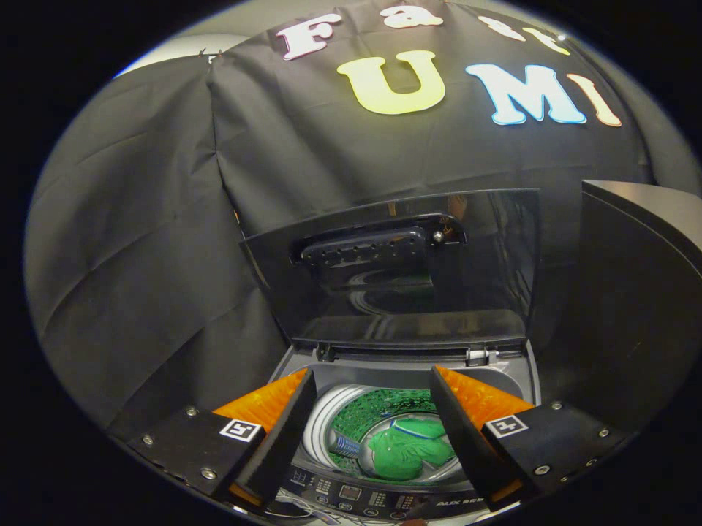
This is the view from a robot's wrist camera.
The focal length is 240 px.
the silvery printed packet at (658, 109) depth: no silvery printed packet visible
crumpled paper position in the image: crumpled paper not visible
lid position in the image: (398, 270)
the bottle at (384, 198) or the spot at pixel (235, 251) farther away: not in the image
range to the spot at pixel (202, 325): 58.1 centimeters
